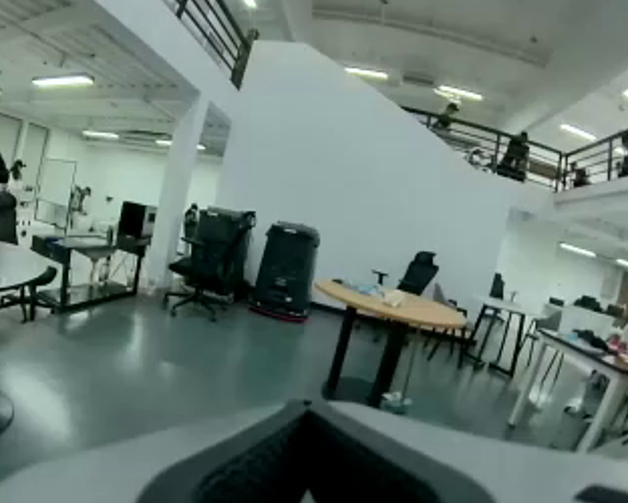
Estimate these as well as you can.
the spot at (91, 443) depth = 38.6 in
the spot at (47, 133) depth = 169.5 in
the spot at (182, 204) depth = 126.3 in
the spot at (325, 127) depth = 143.8 in
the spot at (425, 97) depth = 206.8 in
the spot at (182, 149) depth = 121.3 in
